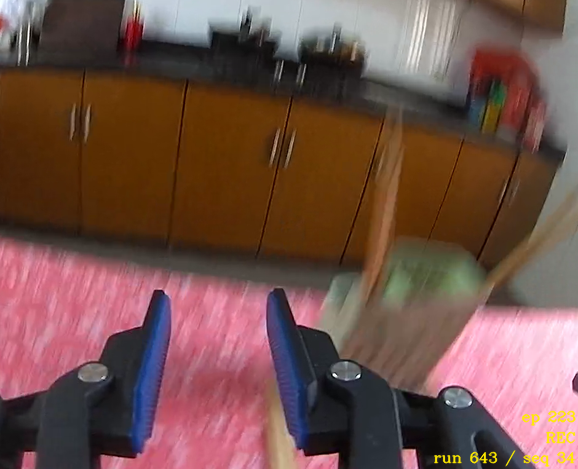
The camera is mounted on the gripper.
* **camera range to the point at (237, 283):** 4.9 ft.
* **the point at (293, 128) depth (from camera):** 4.5 ft.
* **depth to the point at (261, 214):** 5.0 ft.
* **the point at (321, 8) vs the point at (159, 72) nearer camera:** The point at (159, 72).
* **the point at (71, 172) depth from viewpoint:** 4.2 ft.
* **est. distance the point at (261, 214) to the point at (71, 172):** 2.6 ft.
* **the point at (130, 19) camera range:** 4.8 ft.
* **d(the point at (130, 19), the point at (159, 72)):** 2.0 ft.
